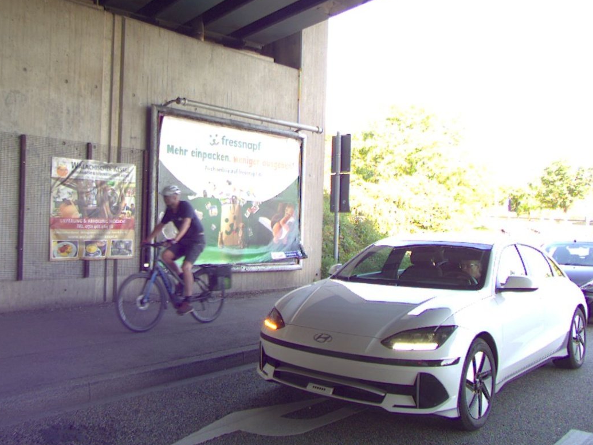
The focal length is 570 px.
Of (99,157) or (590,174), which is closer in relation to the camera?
(99,157)

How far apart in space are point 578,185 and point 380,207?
17.8 meters

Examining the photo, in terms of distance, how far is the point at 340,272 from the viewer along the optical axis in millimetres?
6129

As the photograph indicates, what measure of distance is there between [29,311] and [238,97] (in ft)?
17.9

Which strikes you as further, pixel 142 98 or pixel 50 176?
pixel 142 98

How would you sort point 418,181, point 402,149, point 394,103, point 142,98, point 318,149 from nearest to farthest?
1. point 142,98
2. point 318,149
3. point 418,181
4. point 402,149
5. point 394,103

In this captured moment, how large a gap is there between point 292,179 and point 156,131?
11.4ft

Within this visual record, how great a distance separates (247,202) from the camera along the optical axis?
35.5 ft

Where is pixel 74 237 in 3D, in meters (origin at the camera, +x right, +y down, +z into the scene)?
(-3.34, 0.22, 8.19)

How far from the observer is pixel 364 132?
2591 inches

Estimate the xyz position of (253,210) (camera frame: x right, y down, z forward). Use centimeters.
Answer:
(-84, -22, 1094)

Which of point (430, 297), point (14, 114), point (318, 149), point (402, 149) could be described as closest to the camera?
point (430, 297)

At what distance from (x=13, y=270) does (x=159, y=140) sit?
3086mm

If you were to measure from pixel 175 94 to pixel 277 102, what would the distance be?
255 centimetres

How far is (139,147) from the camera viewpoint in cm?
907

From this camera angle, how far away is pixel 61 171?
26.3 feet

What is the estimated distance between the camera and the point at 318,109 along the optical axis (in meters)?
12.5

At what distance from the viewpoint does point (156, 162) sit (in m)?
9.17

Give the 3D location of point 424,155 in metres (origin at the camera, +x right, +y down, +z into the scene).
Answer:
(12.32, -6.37, 58.44)

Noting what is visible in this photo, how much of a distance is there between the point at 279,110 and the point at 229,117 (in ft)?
5.10

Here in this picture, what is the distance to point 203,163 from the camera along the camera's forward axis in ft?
32.8

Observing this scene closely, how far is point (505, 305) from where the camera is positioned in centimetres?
511

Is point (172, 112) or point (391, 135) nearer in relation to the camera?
point (172, 112)
